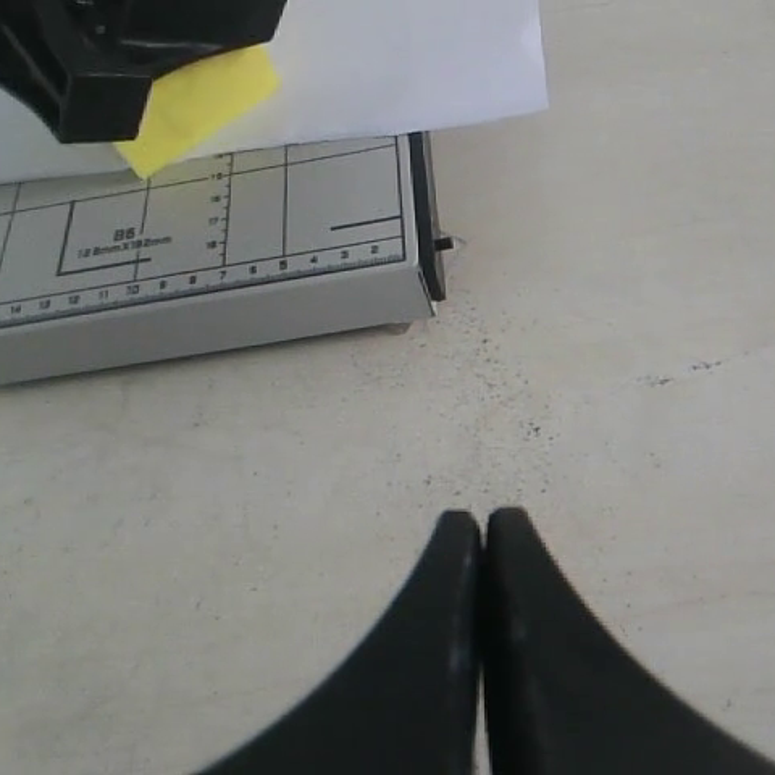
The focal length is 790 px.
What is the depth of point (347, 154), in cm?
28.1
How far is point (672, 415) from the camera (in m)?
0.255
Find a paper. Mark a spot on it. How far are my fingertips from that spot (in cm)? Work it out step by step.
Where the fingertips would meet: at (483, 566), depth ≈ 12.0 cm
Paper: at (210, 92), depth ≈ 28.1 cm
Ahead = object depth - fingertip depth = 28.1 - 12.0 = 16.1 cm
Right of the fingertips ≈ -9.6 cm
Down from the fingertips ≈ -12.4 cm
Total distance = sqrt(ahead^2 + right^2 + down^2) = sqrt(16.1^2 + (-9.6)^2 + (-12.4)^2) = 22.5 cm
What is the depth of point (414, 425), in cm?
26.7
